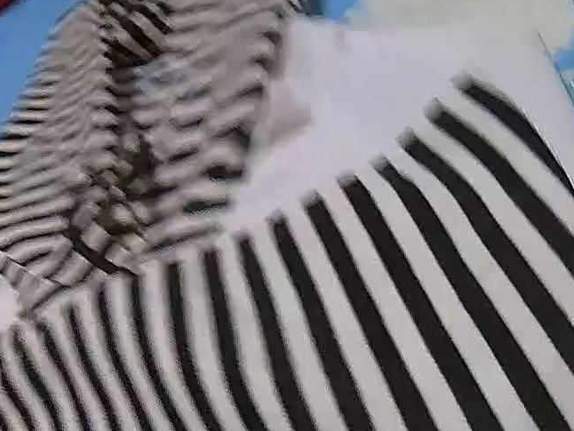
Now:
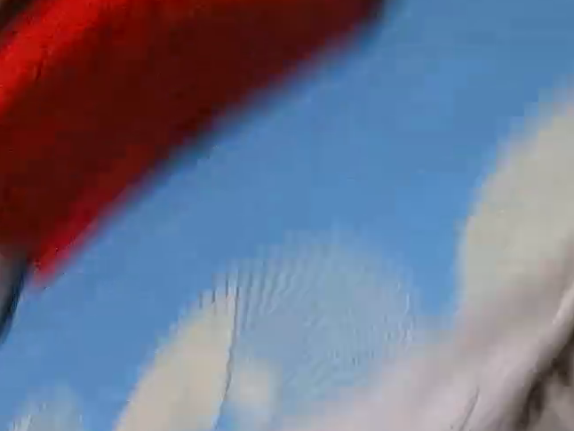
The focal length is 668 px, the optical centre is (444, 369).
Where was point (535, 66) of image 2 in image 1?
out of view
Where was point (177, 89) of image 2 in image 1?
out of view
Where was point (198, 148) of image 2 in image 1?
out of view
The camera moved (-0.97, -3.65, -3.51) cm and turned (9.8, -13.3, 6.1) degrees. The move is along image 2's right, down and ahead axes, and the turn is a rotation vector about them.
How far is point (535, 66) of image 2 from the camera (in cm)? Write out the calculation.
In image 1: out of view, so can't triangulate
Estimated depth ≈ 44.7 cm
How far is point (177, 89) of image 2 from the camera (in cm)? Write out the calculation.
In image 1: out of view, so can't triangulate
Estimated depth ≈ 63.5 cm
